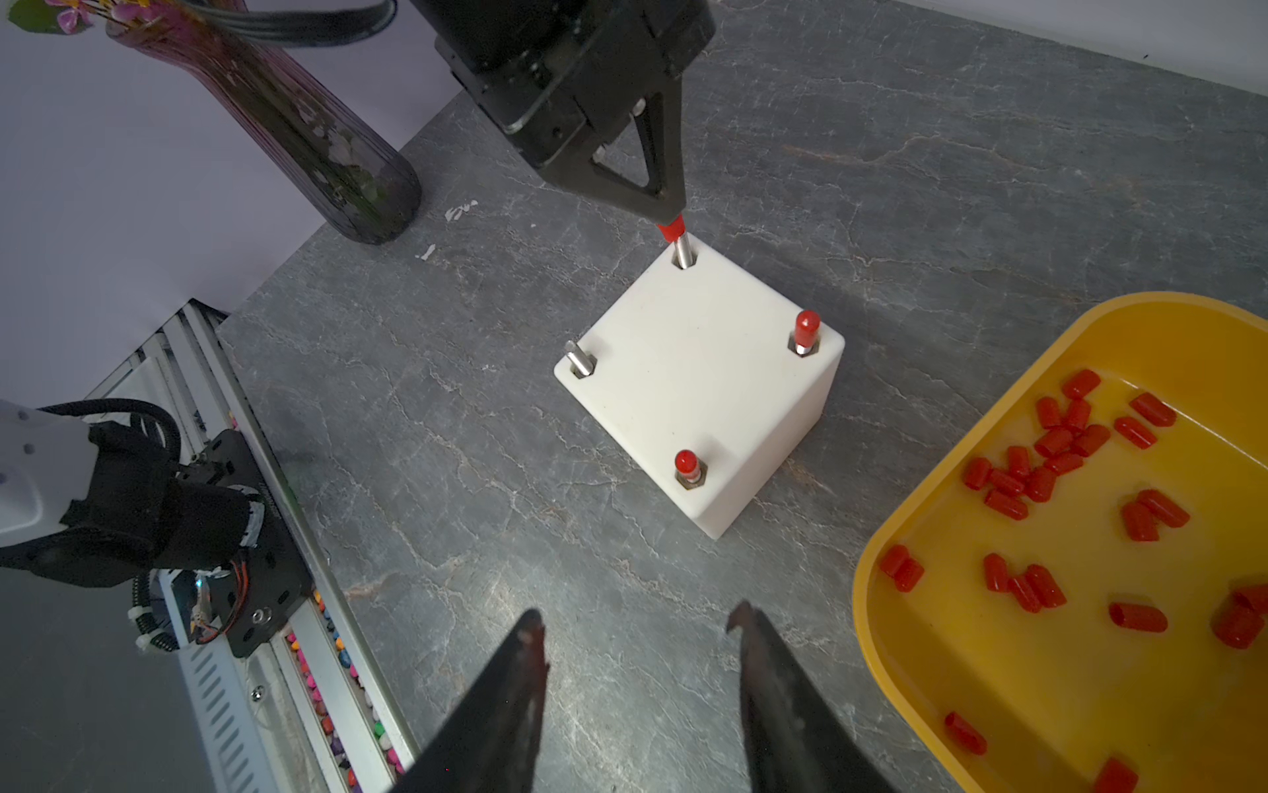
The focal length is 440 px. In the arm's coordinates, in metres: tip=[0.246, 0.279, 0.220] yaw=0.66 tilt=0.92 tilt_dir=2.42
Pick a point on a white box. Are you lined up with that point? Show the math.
White box: pixel (697, 381)
Spot straight below the gripper: (718, 617)
Gap right in the picture ≈ 0.005 m (measured parallel to the ground, though from here the point appears left of the landing spot)
Gap up in the picture ≈ 0.100 m
Picture right, in the arm's axes = (cos(yaw), sin(yaw)) = (cos(0.66), sin(0.66)) = (0.790, 0.613)
Picture up, in the arm's axes = (-sin(yaw), cos(yaw)) = (-0.613, 0.790)
Move = gap right × picture right + gap up × picture up = 0.005 × (0.790, 0.613) + 0.100 × (-0.613, 0.790) = (-0.057, 0.082) m
Target = tip + move = (0.246, 0.279) + (-0.057, 0.082) = (0.189, 0.361) m
Length of the move = √((-0.057)² + 0.082²) = 0.100 m
Lined up (within 0.02 m)? 0.100 ≥ 0.02, so no
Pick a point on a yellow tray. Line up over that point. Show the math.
Yellow tray: pixel (1072, 689)
Spot straight below the gripper: (718, 617)
Gap right in the picture ≈ 0.176 m
Gap up in the picture ≈ -0.029 m
Picture right, in the arm's axes = (cos(yaw), sin(yaw)) = (cos(0.66), sin(0.66)) = (0.790, 0.613)
Picture up, in the arm's axes = (-sin(yaw), cos(yaw)) = (-0.613, 0.790)
Move = gap right × picture right + gap up × picture up = 0.176 × (0.790, 0.613) + (-0.029) × (-0.613, 0.790) = (0.157, 0.085) m
Target = tip + move = (0.246, 0.279) + (0.157, 0.085) = (0.403, 0.364) m
Length of the move = √(0.157² + 0.085²) = 0.179 m
Lined up before moving (within 0.02 m)? 0.179 ≥ 0.02, so no
